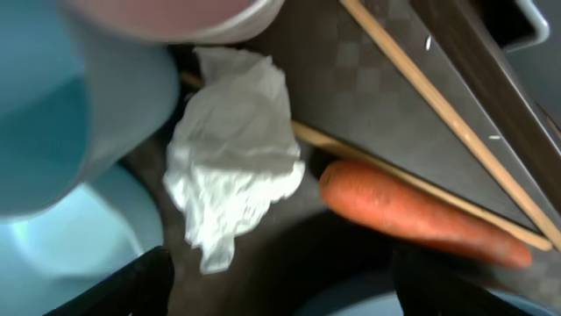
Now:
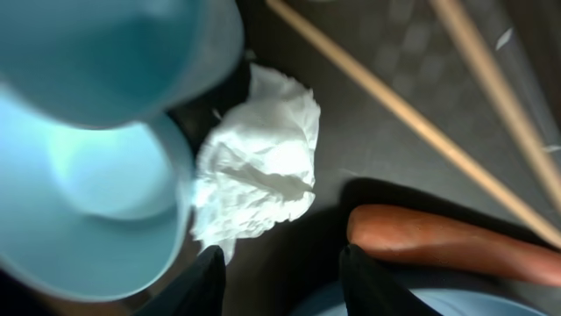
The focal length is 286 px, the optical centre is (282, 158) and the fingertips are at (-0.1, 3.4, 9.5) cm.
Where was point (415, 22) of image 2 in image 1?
[343, 41]
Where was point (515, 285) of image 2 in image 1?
[494, 270]
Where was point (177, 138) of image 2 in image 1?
[133, 190]
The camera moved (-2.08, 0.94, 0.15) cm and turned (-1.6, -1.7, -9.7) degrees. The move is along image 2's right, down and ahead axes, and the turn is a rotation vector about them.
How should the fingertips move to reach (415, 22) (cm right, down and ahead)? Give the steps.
Same point in image 1: (343, 41)
Lens distortion: small
Without the rotation = (343, 41) rotated by (1.6, 1.7, 9.7) degrees = (373, 44)
Shift in x = 373 - 415 = -42 px
Pixels from centre = 373 - 282 = 91 px
Depth = (focal length · move right - pixels from centre · move ahead) / shift = (286 · (-2.08) - 91 · 0.15) / (-42) = (-594.88 - 13.65) / (-42) = -608.53 / (-42) = 14.5 cm
Right of the camera = (x - centre x) · depth / focal length = (415 - 282) · 14.5 / 286 = 6.7 cm
Down from the camera = (y - centre y) · depth / focal length = (22 - 158) · 14.5 / 286 = -6.9 cm
Offset = (right, down, depth) - fingertips = (6.7, -6.9, 14.5) - (-0.1, 3.4, 9.5) = (6.8, -10.3, 5.0) cm
If I closed now, would that point be between the fingertips? no
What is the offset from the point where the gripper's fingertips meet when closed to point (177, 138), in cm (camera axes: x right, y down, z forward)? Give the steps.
Same point in image 1: (133, 190)
Lens distortion: small
Without the rotation = (133, 190) rotated by (1.6, 1.7, 9.7) degrees = (141, 157)
Shift in x = 141 - 177 = -36 px
Pixels from centre = 141 - 282 = -141 px
Depth = (focal length · move right - pixels from centre · move ahead) / shift = (286 · (-2.08) - (-141) · 0.15) / (-36) = (-594.88 - (-21.15)) / (-36) = -573.73 / (-36) = 15.9 cm
Right of the camera = (x - centre x) · depth / focal length = (177 - 282) · 15.9 / 286 = -5.8 cm
Down from the camera = (y - centre y) · depth / focal length = (138 - 158) · 15.9 / 286 = -1.1 cm
Offset = (right, down, depth) - fingertips = (-5.8, -1.1, 15.9) - (-0.1, 3.4, 9.5) = (-5.7, -4.5, 6.4) cm
If I closed now, would that point be between the fingertips? no
